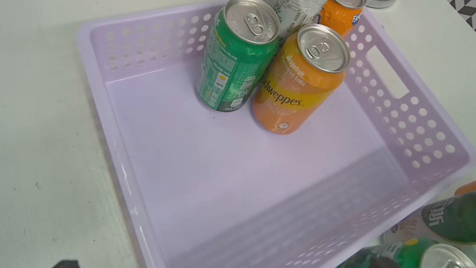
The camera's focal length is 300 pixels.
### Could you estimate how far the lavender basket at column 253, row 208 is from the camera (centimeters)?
Depth: 31.4 cm.

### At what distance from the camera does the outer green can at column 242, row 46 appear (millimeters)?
Roughly 268 mm.

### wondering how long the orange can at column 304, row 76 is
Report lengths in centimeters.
12.0 cm.

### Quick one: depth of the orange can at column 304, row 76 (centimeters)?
Close to 27.4 cm.

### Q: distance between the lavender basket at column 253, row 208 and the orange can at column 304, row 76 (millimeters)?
Close to 139 mm.

